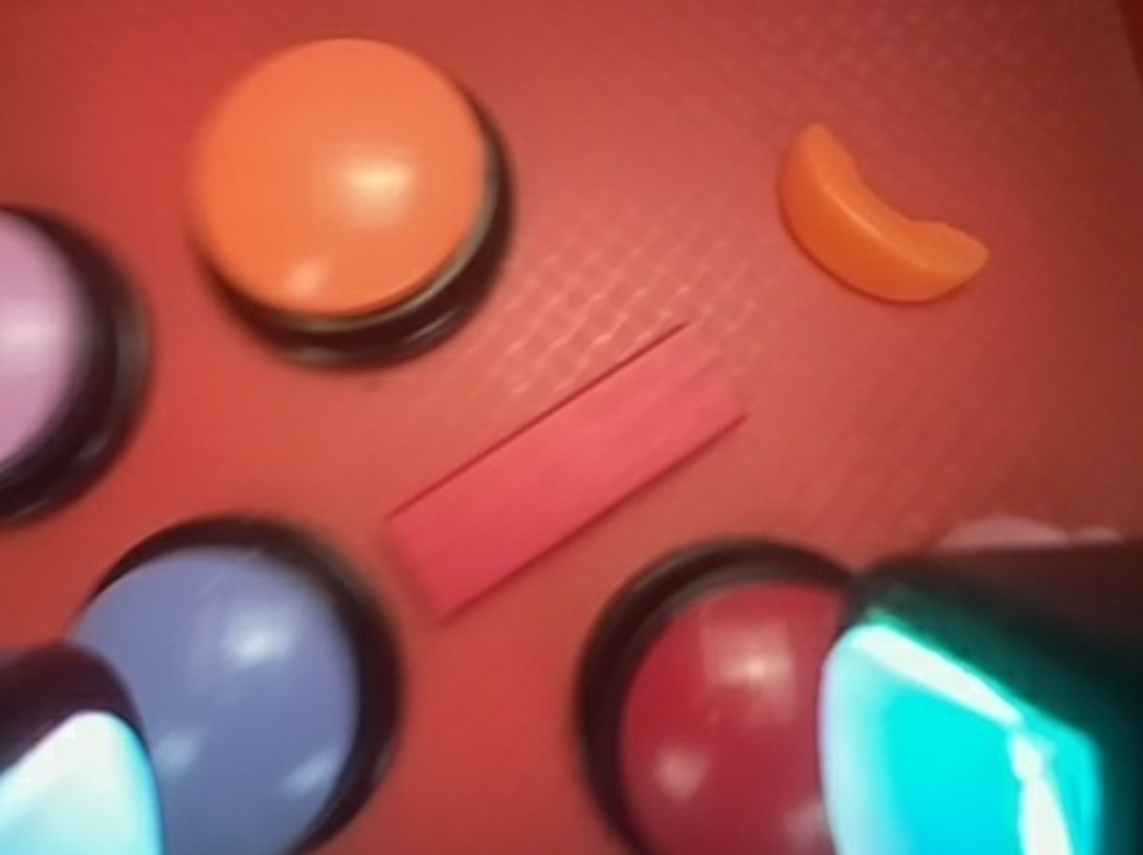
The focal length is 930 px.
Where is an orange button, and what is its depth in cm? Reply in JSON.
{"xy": [342, 183], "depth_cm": 22.3}
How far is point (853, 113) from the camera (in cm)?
26.9
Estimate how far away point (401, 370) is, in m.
0.251
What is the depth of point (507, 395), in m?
0.250
